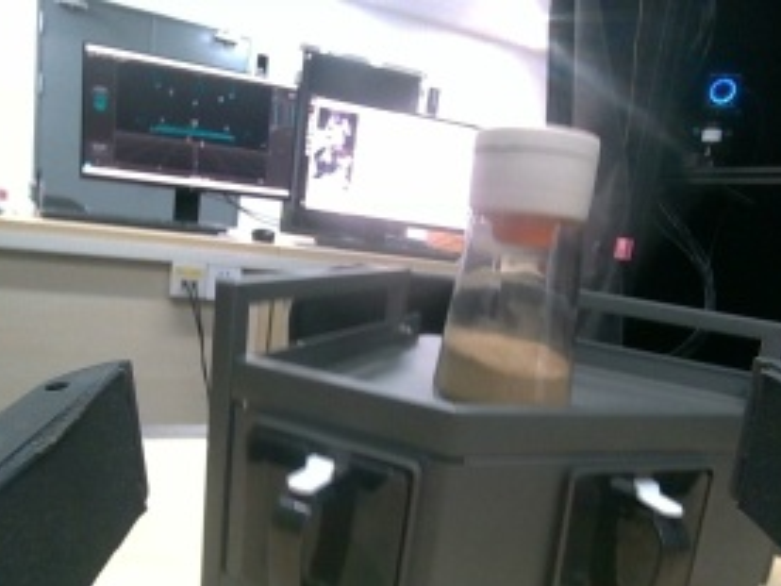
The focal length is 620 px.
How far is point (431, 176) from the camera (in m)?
2.016
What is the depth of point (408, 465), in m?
0.236
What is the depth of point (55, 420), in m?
0.076
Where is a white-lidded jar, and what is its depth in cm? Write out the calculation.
Location: (510, 312)
Edge pixels: (462, 258), (578, 272)
Apparent size = √((578 - 462)² + (272 - 258)²) = 117 px
Actual size ≈ 5.3 cm
Distance = focal length × actual size / apparent size = 620 × 5.3 / 117 = 28.1 cm
